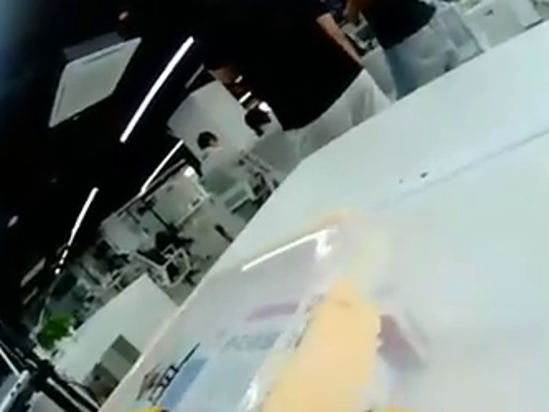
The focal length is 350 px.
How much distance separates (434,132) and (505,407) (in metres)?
0.450

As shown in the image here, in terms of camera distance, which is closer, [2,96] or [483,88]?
[483,88]

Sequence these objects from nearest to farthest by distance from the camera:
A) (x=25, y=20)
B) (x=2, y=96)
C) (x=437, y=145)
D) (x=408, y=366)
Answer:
(x=408, y=366) → (x=437, y=145) → (x=25, y=20) → (x=2, y=96)

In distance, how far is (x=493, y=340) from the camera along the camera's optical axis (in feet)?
0.488

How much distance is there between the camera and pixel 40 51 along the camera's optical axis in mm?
2168

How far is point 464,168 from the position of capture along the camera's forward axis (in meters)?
0.332

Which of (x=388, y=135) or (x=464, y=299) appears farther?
(x=388, y=135)

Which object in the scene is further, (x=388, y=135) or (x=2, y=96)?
(x=2, y=96)

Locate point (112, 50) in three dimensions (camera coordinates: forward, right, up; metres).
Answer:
(2.632, -1.383, 1.430)

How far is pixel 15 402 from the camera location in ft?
1.571

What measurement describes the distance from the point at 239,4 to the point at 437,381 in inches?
52.86

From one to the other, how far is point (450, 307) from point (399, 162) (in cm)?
32.9

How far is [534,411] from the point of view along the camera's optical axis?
99mm

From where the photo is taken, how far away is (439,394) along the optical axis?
0.478ft

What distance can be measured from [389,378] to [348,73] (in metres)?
1.234

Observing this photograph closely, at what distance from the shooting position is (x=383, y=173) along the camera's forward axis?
0.496 metres

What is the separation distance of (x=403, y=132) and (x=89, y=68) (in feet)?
9.573

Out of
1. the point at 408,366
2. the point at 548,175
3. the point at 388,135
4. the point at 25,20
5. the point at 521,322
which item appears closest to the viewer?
the point at 521,322

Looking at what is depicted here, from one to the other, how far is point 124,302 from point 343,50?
1724 millimetres

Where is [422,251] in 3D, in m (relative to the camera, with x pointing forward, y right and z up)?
(0.267, 0.122, -0.034)

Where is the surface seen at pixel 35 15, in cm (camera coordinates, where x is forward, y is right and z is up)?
(181.4, -167.4, 147.5)

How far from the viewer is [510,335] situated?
0.471 feet

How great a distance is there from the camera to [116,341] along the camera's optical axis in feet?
5.516
